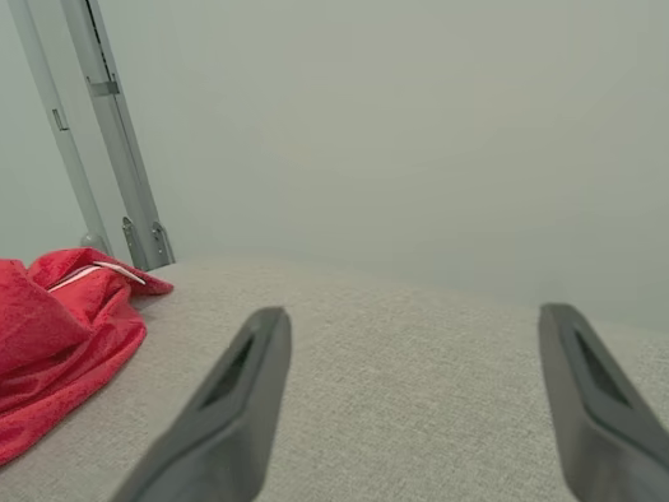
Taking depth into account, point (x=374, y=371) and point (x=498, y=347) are 8.1 cm apart.
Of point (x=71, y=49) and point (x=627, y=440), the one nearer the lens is point (x=627, y=440).
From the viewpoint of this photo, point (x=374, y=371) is 38.0 cm away.
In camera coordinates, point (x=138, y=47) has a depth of 108.6 cm.
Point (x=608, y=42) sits 60.4 cm from the camera.
